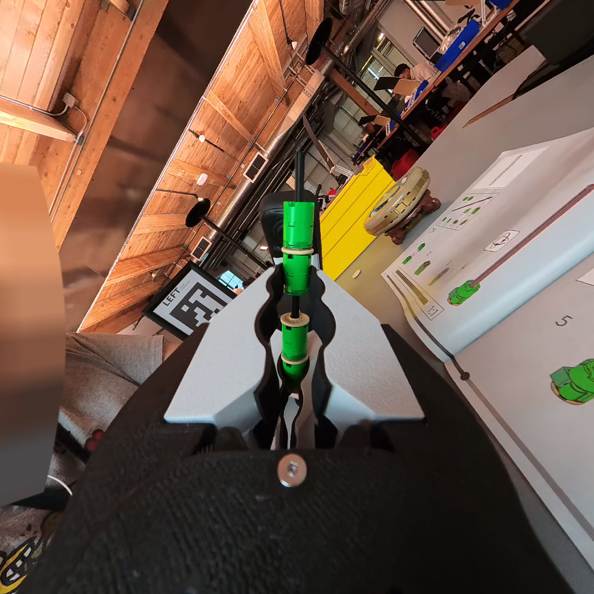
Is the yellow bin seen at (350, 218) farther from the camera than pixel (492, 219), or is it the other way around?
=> The yellow bin seen at (350, 218).
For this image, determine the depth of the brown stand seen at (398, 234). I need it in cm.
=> 33.9 cm.
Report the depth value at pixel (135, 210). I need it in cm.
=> 292.4 cm.
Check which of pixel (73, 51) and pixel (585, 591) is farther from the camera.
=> Pixel (73, 51).
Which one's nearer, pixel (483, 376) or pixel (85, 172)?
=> Pixel (483, 376).
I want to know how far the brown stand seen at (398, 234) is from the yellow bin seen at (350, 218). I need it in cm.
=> 14.0 cm.
